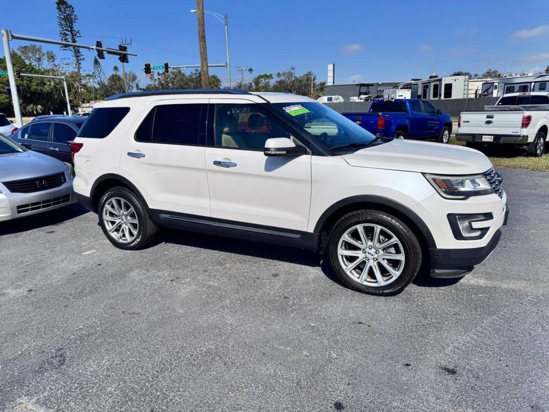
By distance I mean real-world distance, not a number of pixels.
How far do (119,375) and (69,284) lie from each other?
1860mm

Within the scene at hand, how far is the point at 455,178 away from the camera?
3432 mm

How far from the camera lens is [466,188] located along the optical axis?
11.3ft

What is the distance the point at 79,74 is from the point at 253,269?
74929mm

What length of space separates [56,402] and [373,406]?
1.95 meters

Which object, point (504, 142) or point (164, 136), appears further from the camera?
point (504, 142)

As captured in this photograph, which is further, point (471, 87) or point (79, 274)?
point (471, 87)

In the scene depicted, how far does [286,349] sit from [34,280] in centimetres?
298

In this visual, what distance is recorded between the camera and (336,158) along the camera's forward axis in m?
3.76

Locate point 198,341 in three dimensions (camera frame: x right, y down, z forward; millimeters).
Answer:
(-584, 1049, 3150)

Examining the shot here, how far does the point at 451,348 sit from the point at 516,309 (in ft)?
3.09

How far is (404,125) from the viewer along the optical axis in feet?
47.7

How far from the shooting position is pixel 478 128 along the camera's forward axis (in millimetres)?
11531

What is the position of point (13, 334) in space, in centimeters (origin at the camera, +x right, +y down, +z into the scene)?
(-212, 104, 331)

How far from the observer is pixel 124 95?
5.21m

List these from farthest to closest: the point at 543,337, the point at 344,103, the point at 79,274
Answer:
the point at 344,103
the point at 79,274
the point at 543,337

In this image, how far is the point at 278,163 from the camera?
12.9 ft

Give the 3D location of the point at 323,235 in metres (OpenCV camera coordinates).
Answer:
(0.48, 0.29, 4.01)

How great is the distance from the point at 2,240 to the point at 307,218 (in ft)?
15.1

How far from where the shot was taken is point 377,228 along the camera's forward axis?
3.67 meters

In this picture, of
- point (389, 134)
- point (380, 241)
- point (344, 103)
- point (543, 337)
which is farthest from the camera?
point (344, 103)

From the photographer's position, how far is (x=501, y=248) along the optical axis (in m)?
4.94

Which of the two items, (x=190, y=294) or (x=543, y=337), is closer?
(x=543, y=337)
